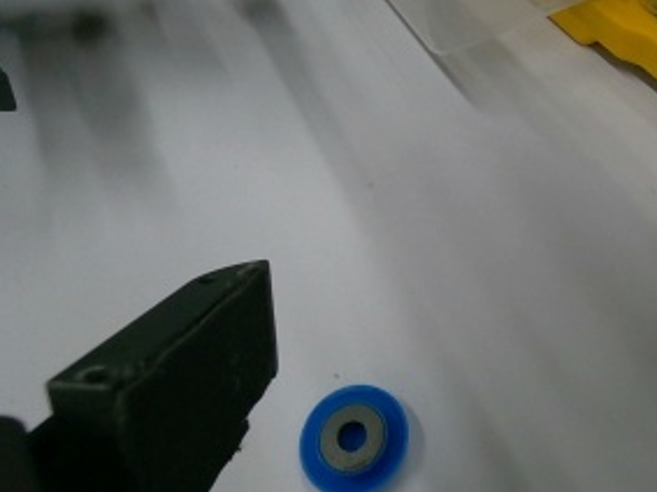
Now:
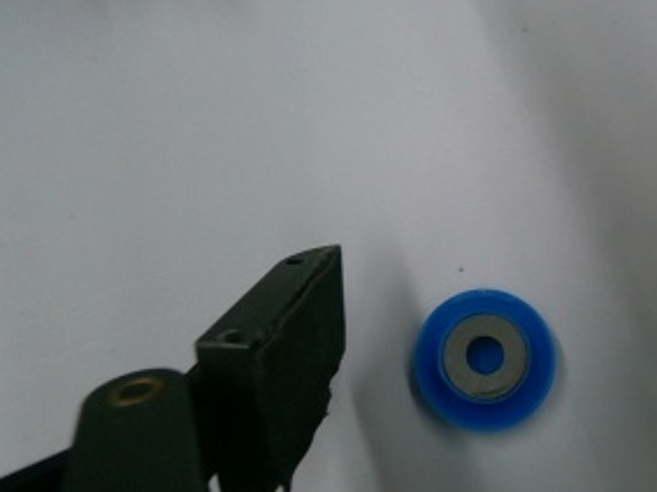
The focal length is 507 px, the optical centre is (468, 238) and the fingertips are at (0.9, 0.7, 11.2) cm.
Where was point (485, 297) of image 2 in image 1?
[349, 390]
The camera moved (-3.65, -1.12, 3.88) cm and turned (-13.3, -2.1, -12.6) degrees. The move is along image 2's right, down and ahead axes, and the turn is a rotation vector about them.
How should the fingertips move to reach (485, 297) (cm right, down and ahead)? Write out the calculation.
In image 1: (349, 390)
Lens distortion: small
Corrected for the turn = (349, 390) rotated by (13.3, 2.1, 12.6) degrees = (356, 242)
Parallax in x = 356 − 485 = -129 px
Pixels from centre = 356 − 468 = -112 px
Depth = (focal length × move right − pixels from centre × move ahead) / parallax = (507 × (-3.65) − (-112) × 3.88) / (-129) = (-1850.55 − (-434.56)) / (-129) = -1415.99 / (-129) = 11.0 cm
Right of the camera = (x − centre x) × depth / focal length = (485 − 468) × 11.0 / 507 = 0.4 cm
Down from the camera = (y − centre y) × depth / focal length = (297 − 238) × 11.0 / 507 = 1.3 cm
Offset = (right, down, depth) − fingertips = (0.4, 1.3, 11.0) − (0.9, 0.7, 11.2) = (-0.5, 0.6, -0.2) cm
Between the fingers? yes
